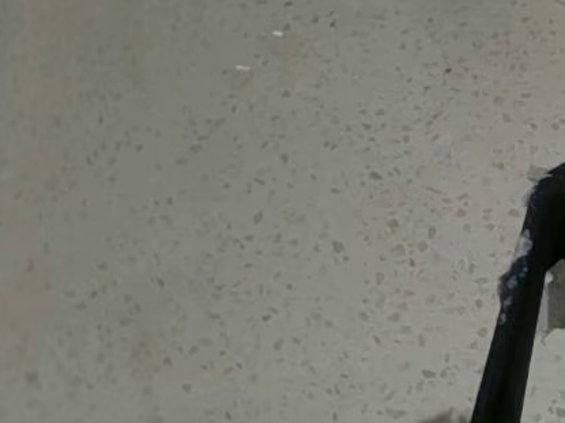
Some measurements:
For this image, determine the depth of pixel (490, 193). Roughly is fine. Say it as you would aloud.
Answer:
Thirty-two centimetres.
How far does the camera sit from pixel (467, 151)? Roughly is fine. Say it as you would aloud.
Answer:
Thirty-three centimetres.
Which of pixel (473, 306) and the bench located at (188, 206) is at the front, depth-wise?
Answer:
Pixel (473, 306).
